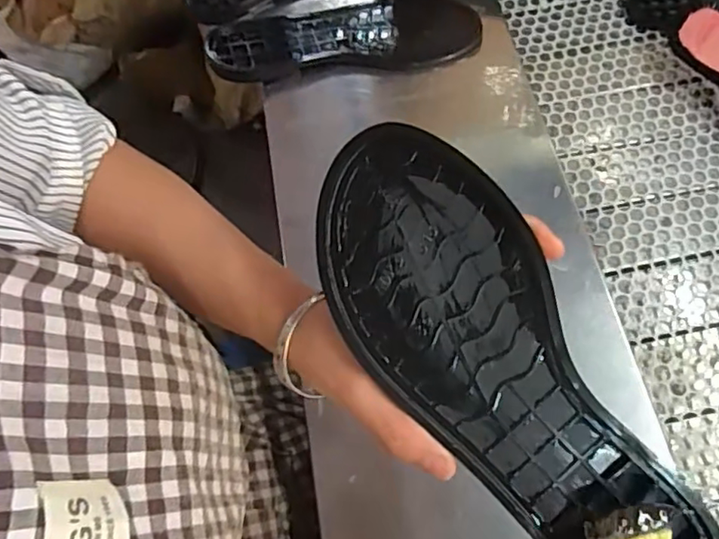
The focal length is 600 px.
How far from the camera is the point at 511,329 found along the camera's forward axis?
0.263m

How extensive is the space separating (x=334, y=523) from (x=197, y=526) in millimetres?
149

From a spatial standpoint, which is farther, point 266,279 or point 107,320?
point 266,279

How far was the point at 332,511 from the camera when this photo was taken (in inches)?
15.99

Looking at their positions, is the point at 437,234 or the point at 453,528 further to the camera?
the point at 453,528

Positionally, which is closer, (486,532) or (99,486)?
(99,486)

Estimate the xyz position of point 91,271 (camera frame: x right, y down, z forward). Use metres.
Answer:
(-0.106, 0.002, 0.275)

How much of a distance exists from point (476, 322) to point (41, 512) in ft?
0.571

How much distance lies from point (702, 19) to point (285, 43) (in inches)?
15.64

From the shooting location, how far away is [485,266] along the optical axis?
0.265 meters

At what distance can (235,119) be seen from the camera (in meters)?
1.595

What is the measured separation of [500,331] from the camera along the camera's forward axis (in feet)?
0.865

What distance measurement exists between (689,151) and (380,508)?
42.4 cm

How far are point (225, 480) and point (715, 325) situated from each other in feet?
1.247

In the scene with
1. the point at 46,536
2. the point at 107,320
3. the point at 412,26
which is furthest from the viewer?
the point at 412,26

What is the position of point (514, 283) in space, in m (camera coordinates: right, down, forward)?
(0.071, 0.006, 0.262)

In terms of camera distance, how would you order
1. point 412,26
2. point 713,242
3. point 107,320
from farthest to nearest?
point 412,26 → point 713,242 → point 107,320

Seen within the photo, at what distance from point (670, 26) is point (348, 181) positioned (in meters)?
0.505

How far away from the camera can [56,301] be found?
0.870ft

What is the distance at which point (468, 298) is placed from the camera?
0.876ft

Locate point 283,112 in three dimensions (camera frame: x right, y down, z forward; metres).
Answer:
(-0.063, -0.144, 0.595)

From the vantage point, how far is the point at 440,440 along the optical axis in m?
0.265

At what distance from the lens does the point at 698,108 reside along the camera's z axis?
55.0 centimetres
